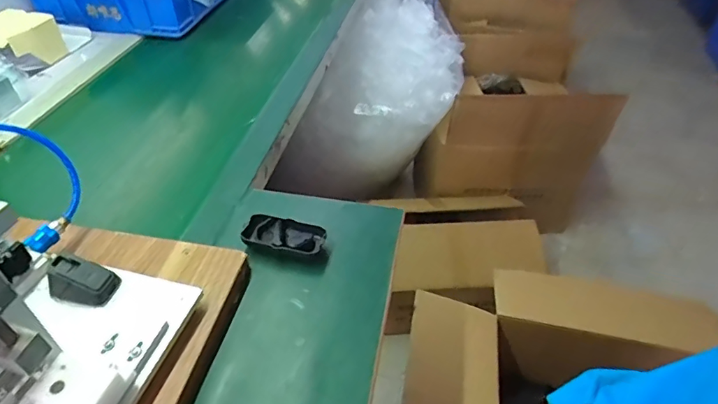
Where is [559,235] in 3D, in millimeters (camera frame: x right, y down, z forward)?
(804, 136, 1896)

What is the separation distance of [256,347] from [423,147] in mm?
1144

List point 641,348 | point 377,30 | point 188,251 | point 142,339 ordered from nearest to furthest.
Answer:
point 142,339 → point 188,251 → point 641,348 → point 377,30

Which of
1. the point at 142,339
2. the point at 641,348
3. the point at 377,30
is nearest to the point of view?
the point at 142,339

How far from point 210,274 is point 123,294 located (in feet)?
0.325

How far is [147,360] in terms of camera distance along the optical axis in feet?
1.525

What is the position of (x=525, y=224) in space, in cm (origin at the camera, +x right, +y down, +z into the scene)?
(51.6, 7.0, 146.6)

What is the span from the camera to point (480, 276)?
5.070ft

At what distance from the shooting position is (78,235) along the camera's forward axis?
628 mm

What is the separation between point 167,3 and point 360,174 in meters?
0.766

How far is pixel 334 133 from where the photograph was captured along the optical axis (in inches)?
56.23

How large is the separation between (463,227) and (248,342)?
996 mm

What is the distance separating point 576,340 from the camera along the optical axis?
3.302ft

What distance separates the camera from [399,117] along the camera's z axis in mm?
1327

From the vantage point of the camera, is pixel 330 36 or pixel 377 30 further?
pixel 377 30

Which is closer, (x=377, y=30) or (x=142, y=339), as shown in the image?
(x=142, y=339)

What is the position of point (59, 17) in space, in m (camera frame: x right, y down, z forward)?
(-0.704, -0.433, 1.115)

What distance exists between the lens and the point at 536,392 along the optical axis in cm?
110.7

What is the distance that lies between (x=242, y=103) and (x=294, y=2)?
59.42 inches

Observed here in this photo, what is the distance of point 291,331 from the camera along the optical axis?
56.0 centimetres

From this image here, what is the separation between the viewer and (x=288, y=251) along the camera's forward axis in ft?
2.019

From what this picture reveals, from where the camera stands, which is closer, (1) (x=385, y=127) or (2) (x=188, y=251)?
(2) (x=188, y=251)

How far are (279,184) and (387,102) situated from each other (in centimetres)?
43.2
